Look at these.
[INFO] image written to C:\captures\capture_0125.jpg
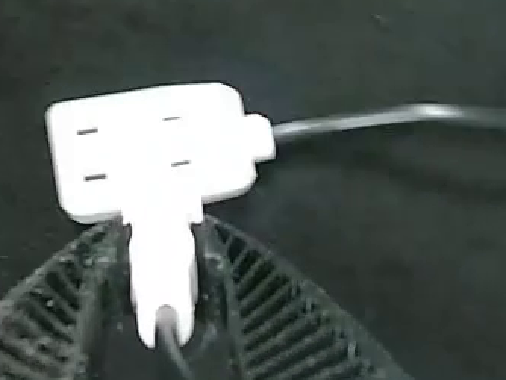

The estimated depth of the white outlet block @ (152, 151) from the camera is 15 cm.
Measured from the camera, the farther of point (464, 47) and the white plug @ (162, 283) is point (464, 47).
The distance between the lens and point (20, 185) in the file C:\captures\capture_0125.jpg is 19 cm.
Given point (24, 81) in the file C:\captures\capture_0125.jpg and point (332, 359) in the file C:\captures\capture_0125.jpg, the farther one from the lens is point (24, 81) in the file C:\captures\capture_0125.jpg.
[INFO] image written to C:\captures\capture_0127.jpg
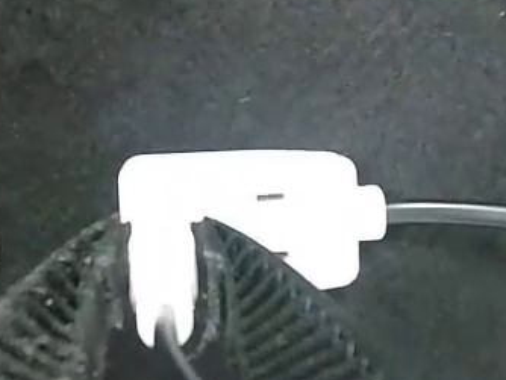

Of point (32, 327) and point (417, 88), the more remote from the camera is point (417, 88).
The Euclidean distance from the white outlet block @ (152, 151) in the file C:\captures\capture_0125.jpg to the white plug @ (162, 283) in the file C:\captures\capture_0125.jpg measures 4 cm.
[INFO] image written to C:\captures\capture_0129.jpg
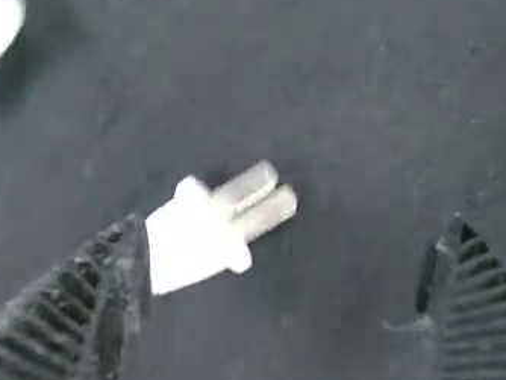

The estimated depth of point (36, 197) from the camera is 15 cm.
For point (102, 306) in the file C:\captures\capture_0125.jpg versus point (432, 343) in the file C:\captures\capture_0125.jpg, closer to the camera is point (102, 306) in the file C:\captures\capture_0125.jpg.
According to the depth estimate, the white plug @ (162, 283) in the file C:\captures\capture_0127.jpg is 13 cm from the camera.
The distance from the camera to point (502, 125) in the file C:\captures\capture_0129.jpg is 17 cm.
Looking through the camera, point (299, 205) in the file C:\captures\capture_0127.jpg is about 15 cm away.
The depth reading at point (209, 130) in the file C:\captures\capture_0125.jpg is 16 cm.
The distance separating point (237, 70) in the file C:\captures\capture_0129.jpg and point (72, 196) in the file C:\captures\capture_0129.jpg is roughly 5 cm.
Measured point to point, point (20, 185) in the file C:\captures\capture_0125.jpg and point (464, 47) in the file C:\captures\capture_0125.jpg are 14 cm apart.
